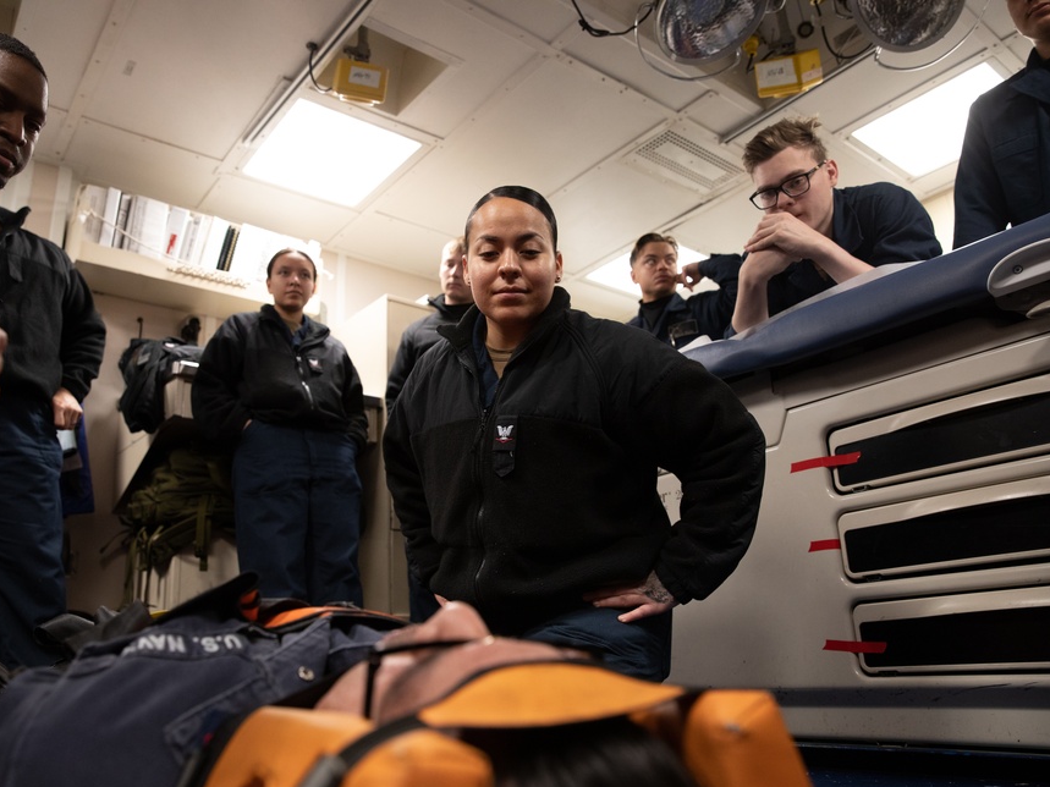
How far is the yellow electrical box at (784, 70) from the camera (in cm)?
343.4
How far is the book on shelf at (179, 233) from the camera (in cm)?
427.3
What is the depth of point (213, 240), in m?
4.38
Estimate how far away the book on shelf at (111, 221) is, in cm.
408.2
